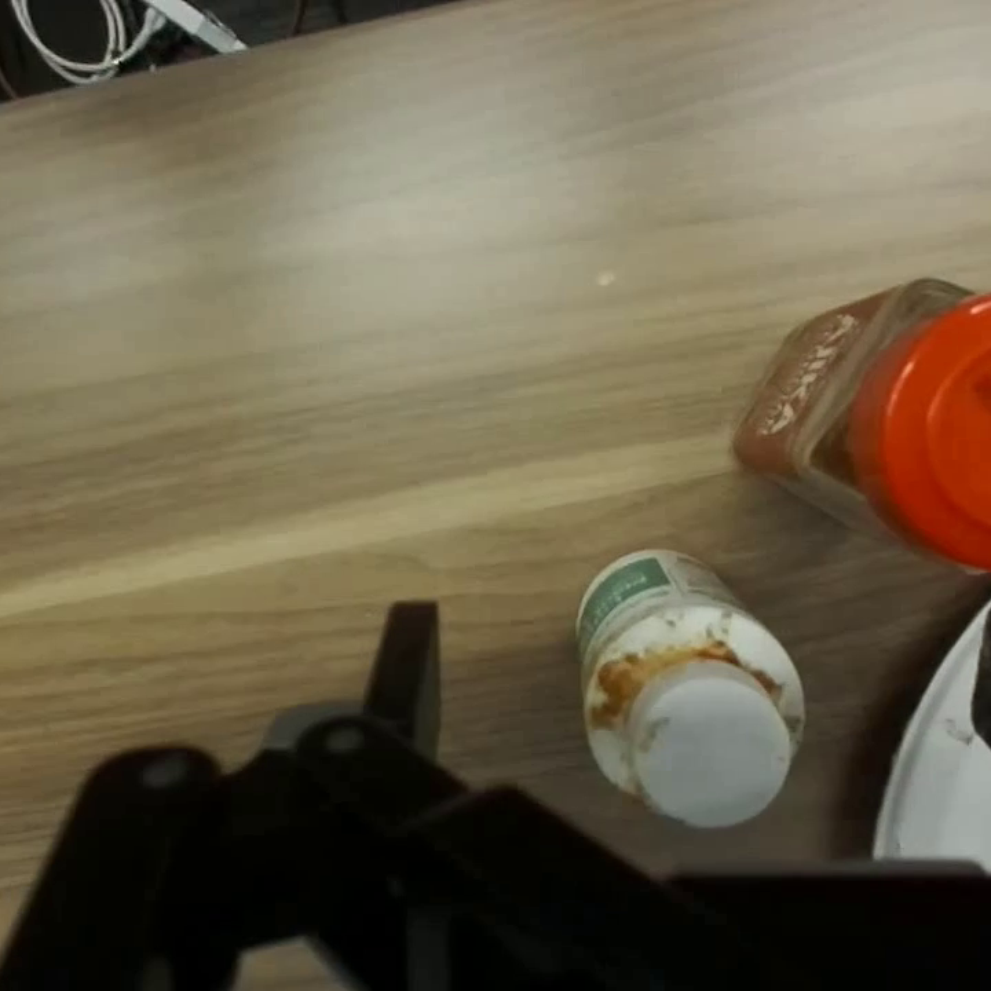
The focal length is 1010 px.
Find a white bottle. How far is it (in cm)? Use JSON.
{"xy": [691, 676], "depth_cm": 17.0}
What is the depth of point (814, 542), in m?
0.261
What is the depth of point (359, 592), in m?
0.266
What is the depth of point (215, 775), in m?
0.108
